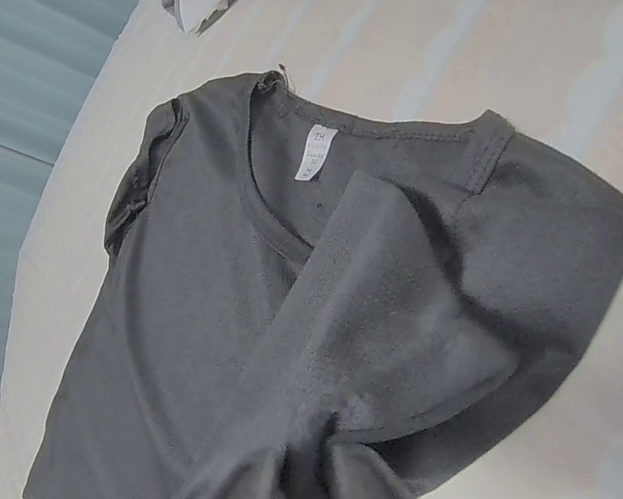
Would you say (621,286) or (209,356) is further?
(209,356)

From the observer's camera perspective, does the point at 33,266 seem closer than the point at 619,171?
No

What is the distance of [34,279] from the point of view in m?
0.829

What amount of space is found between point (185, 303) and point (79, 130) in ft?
3.205

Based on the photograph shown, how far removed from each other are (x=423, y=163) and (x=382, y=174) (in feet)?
0.064

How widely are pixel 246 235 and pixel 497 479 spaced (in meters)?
0.171

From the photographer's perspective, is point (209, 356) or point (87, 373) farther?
point (87, 373)

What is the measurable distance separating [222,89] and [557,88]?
0.236m

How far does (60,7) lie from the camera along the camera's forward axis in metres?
1.142

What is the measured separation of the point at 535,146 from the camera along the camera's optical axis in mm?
120

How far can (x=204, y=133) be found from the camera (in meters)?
0.300

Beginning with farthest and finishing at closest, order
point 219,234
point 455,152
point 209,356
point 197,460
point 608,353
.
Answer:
point 219,234
point 209,356
point 197,460
point 455,152
point 608,353

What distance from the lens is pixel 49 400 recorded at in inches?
18.56

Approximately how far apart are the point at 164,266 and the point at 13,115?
5.052 ft

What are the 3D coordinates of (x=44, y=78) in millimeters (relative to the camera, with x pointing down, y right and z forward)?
(-667, -1031, 1252)

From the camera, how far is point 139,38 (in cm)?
73.1

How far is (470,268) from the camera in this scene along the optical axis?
0.124m

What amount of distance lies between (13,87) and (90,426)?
151.9cm

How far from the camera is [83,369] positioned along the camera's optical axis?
0.369 m

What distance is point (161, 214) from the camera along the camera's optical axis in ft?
1.094

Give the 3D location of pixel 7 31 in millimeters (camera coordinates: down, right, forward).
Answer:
(-810, -1117, 1089)

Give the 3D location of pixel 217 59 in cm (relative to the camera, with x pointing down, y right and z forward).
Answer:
(-18.8, -9.2, 35.7)

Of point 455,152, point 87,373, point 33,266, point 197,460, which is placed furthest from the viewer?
point 33,266
